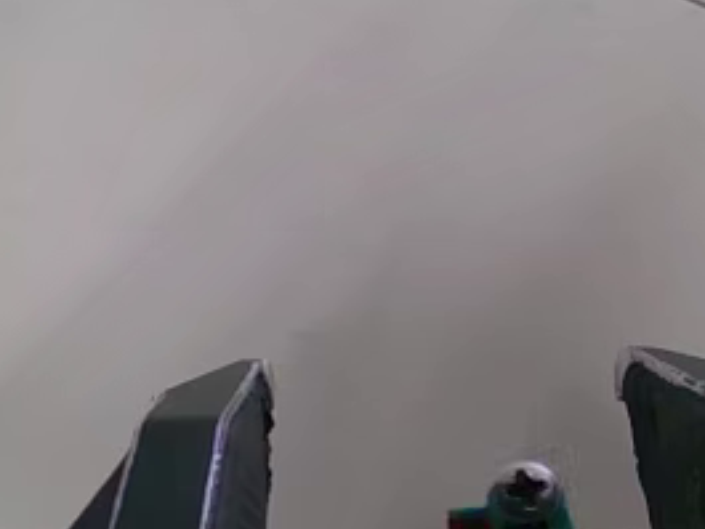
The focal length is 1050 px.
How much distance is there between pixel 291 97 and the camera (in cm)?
16.1

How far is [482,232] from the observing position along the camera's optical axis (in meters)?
0.142

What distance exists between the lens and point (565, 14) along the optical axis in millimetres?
170

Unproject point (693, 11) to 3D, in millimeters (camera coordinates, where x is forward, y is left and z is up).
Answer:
(169, -54, 40)

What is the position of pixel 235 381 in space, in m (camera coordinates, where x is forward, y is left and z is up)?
(0.089, 0.010, -0.010)

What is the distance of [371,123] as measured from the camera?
15.7 centimetres

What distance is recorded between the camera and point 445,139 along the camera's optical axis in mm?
154

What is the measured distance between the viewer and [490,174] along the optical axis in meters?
0.149

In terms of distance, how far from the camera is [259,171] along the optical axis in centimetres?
15.2

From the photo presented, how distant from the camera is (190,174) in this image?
152mm

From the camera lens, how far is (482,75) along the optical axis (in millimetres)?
163
